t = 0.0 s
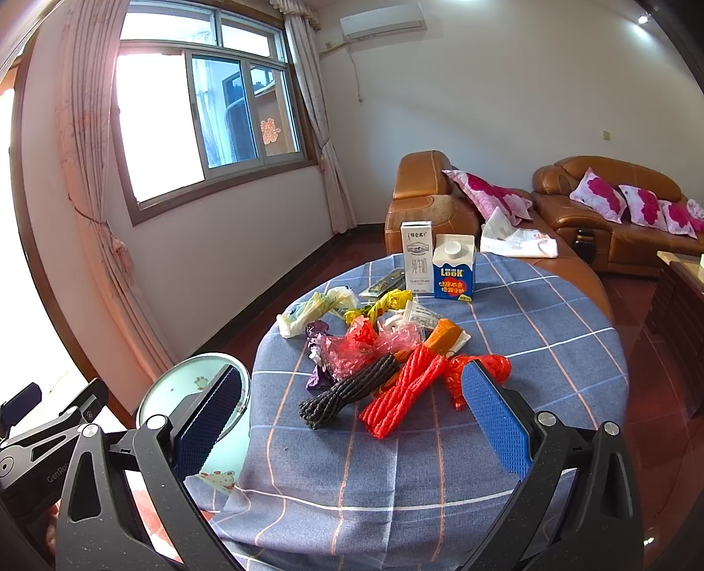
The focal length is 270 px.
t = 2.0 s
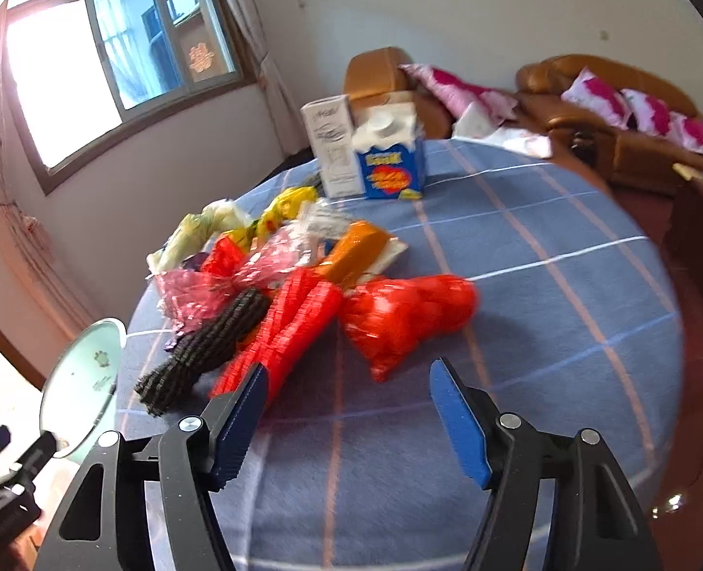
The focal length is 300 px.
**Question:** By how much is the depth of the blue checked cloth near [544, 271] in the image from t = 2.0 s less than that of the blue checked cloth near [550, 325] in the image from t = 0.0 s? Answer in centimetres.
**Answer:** 12.6

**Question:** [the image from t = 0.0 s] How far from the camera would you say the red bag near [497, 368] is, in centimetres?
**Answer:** 26.0

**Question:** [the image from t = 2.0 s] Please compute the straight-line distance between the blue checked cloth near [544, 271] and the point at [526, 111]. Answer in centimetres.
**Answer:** 195.9

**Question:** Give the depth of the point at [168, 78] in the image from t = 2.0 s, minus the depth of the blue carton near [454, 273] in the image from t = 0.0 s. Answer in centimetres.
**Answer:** 79.9

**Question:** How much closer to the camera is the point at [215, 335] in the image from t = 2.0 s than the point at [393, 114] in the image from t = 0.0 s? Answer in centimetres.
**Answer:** 206.0

